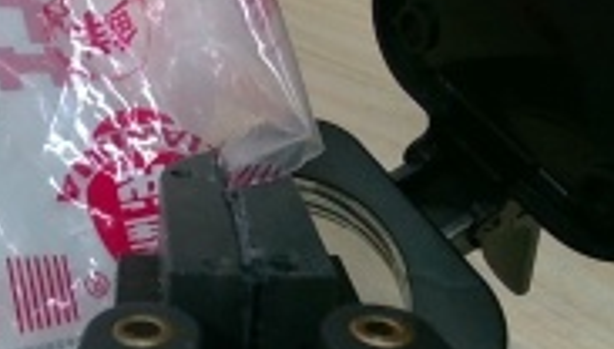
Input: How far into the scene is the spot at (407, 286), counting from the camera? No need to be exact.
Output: 14 centimetres
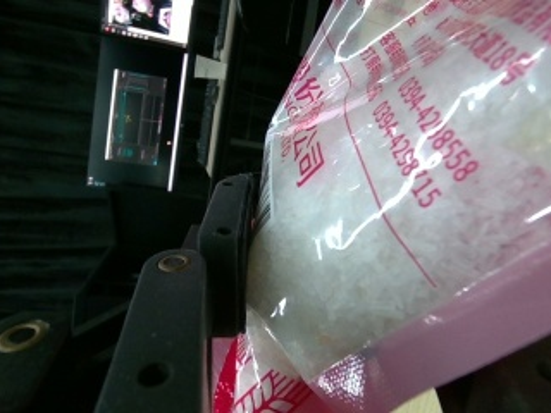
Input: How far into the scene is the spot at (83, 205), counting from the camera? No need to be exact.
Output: 202 centimetres
